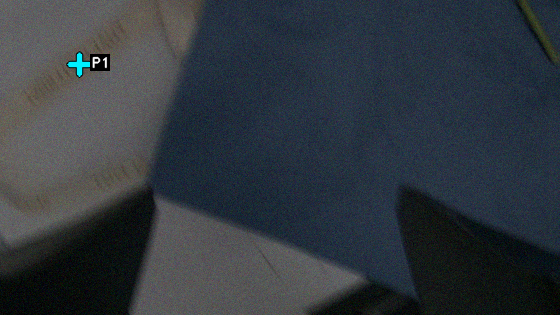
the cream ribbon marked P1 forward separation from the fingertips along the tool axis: 8.1in.
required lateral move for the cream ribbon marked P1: Left.
